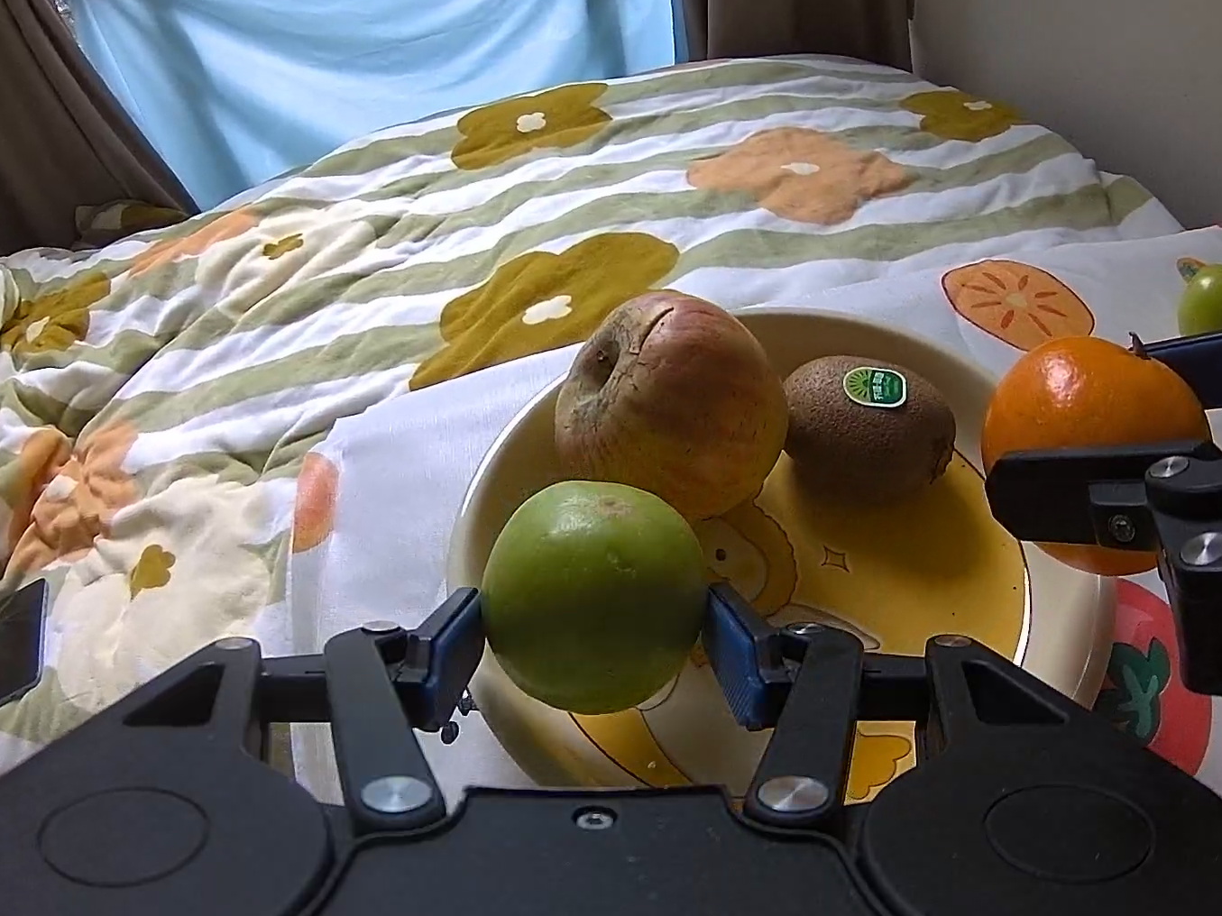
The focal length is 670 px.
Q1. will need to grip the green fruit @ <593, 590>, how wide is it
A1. around 4.6 centimeters

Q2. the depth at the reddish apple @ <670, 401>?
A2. around 17.2 centimeters

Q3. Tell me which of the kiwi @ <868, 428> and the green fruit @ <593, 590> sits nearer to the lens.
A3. the green fruit

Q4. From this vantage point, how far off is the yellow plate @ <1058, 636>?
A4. around 14.9 centimeters

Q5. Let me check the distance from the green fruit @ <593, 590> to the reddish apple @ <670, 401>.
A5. around 6.5 centimeters

